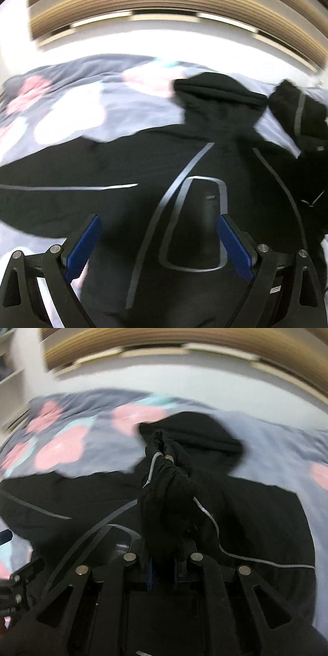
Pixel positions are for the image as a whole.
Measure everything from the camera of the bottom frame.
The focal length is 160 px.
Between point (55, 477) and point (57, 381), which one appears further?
point (57, 381)

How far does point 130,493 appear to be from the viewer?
324mm

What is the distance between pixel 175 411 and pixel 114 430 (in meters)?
0.215

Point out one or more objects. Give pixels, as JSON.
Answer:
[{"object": "jacket", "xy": [253, 519]}]

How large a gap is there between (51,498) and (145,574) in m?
0.376

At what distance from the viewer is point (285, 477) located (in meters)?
0.323

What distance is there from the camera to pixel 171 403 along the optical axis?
518 mm

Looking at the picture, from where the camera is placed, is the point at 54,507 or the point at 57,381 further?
the point at 57,381

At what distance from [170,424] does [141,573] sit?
39.7 centimetres

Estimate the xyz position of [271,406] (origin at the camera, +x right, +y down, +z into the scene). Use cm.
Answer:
(41.2, -32.9, 42.7)

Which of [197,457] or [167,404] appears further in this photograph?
[167,404]

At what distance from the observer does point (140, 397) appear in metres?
0.545

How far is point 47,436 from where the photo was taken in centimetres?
51.2

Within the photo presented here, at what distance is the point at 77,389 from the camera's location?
58.1 cm

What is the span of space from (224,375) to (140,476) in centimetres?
46.6

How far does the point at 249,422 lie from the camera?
436mm

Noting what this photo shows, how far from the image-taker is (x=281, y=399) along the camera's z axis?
1.248 feet

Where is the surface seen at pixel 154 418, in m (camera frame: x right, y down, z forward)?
(-0.031, -0.242, 0.477)
